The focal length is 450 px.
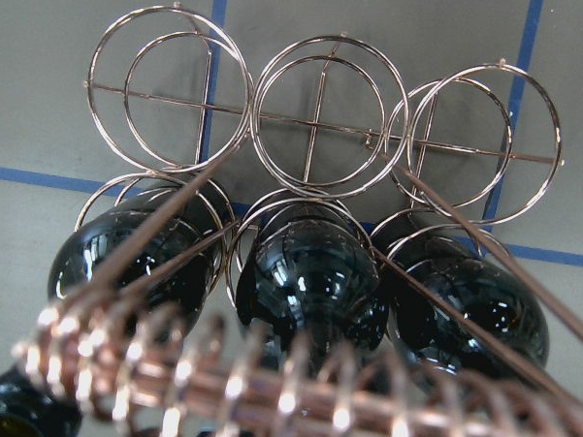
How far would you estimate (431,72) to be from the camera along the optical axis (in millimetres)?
342

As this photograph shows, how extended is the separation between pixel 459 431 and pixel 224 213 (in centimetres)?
24.8

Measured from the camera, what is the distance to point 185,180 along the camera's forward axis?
298 millimetres

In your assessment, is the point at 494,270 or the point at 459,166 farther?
the point at 459,166

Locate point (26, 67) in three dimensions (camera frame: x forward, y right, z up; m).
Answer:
(0.339, -0.201, 0.115)

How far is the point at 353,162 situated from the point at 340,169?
12mm

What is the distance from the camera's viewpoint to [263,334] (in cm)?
18.8

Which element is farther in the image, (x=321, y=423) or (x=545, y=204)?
(x=545, y=204)

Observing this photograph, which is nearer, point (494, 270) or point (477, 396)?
point (477, 396)

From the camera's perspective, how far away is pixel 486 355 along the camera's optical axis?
0.18 m

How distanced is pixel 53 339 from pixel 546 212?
367 millimetres

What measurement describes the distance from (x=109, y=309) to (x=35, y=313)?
280mm

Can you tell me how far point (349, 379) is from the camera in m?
0.13

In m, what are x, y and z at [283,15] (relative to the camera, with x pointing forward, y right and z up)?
(0.334, -0.006, 0.151)

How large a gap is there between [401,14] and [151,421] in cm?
39.2

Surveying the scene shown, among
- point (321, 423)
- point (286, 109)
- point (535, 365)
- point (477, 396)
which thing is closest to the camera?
point (321, 423)

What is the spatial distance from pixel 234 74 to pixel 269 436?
0.931 ft

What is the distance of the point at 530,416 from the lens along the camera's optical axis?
0.12 m

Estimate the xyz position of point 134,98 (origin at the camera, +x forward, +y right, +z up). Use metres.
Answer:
(0.345, -0.121, 0.092)

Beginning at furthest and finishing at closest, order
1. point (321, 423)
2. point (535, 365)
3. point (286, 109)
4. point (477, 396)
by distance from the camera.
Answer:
1. point (286, 109)
2. point (535, 365)
3. point (477, 396)
4. point (321, 423)

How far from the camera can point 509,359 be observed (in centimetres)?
17.0

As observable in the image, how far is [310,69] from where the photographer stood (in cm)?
33.9

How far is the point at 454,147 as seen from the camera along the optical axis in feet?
1.15
